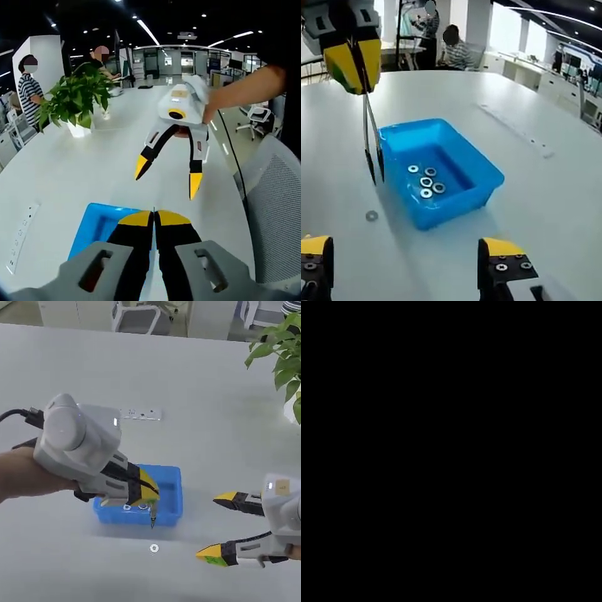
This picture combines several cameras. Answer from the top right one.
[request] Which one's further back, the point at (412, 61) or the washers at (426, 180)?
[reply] That's the point at (412, 61).
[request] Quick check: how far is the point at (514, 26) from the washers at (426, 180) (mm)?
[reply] The distance is about 5696mm.
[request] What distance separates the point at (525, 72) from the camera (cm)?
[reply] Maybe 291.8cm.
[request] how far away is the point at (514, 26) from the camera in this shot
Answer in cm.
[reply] Looks like 419.1cm.
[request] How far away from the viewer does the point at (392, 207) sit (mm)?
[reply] That's 217mm.
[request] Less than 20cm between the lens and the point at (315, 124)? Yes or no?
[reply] No
